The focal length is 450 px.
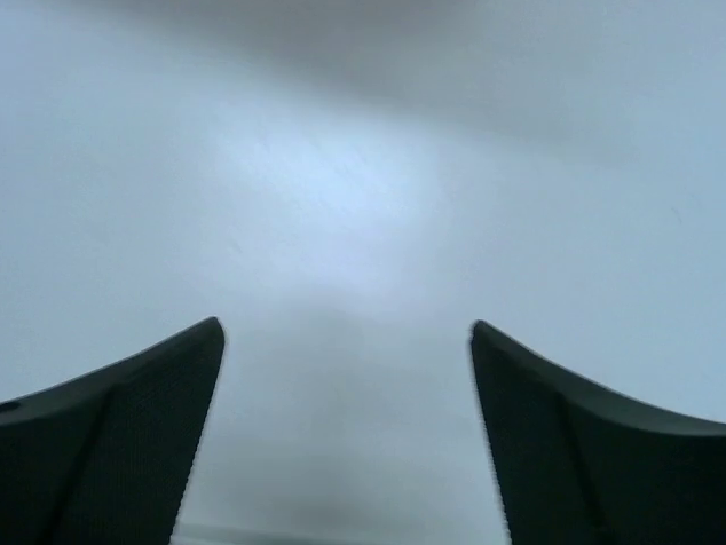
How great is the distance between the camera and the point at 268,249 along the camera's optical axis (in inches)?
12.82

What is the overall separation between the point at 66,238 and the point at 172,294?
3.16 inches

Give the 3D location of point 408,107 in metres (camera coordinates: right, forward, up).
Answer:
(0.034, 0.339, 0.125)

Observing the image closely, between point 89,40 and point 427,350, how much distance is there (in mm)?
326

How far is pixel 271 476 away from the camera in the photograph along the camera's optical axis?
12.84 inches

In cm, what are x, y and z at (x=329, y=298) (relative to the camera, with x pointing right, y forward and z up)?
(-2.5, 33.1, -1.9)

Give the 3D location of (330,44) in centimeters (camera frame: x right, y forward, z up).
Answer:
(-2.4, 33.2, 16.9)

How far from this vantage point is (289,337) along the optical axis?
0.328 metres

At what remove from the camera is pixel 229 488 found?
0.322 metres

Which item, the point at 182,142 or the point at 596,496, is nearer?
the point at 596,496

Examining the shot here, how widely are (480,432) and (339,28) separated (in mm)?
324

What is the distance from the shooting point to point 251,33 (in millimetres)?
324

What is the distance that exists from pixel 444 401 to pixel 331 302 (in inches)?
4.56

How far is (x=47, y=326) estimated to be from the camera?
30.6 cm

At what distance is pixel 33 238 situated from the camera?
1.001 feet

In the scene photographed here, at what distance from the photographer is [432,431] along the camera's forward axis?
34.2cm

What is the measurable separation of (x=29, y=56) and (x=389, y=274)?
290 millimetres

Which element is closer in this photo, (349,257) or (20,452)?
(20,452)

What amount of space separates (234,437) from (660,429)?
31.0 centimetres

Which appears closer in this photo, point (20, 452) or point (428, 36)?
point (20, 452)

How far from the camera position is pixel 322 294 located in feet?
1.085
